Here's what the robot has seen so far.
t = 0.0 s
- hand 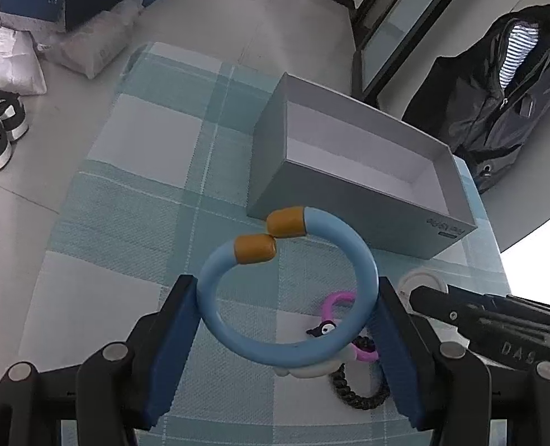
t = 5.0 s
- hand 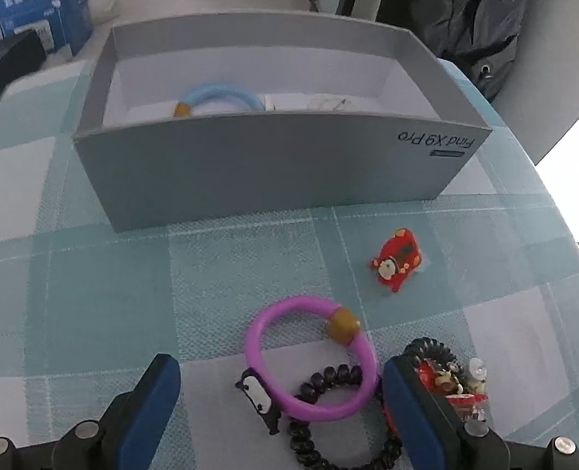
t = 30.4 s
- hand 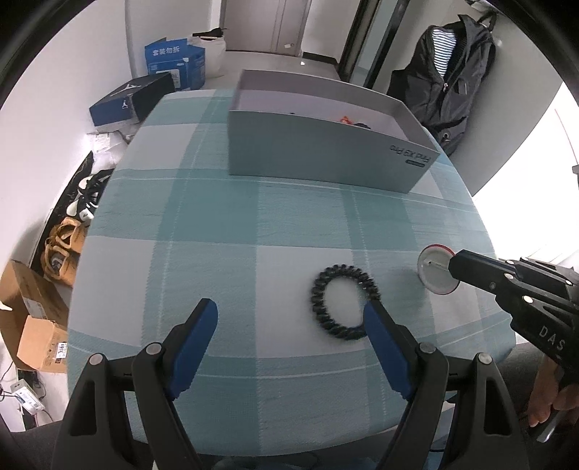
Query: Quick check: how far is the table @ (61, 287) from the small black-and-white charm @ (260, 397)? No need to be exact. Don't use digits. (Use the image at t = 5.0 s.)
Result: ten centimetres
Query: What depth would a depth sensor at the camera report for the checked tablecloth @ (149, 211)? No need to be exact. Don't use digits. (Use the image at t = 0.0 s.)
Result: twenty-one centimetres
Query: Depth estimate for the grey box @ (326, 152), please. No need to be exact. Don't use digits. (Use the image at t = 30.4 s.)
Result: sixteen centimetres
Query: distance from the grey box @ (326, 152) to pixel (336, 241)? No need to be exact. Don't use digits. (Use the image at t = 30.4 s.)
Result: seven centimetres
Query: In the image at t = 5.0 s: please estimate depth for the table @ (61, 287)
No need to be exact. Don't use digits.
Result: thirteen centimetres
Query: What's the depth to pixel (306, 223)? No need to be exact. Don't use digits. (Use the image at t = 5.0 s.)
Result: sixteen centimetres
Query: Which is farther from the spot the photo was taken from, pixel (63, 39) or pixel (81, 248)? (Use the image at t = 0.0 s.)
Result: pixel (63, 39)
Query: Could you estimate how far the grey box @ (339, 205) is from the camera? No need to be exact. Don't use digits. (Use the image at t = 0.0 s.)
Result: twenty-three centimetres
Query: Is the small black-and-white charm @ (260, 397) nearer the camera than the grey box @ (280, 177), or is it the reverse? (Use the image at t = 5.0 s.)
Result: the small black-and-white charm
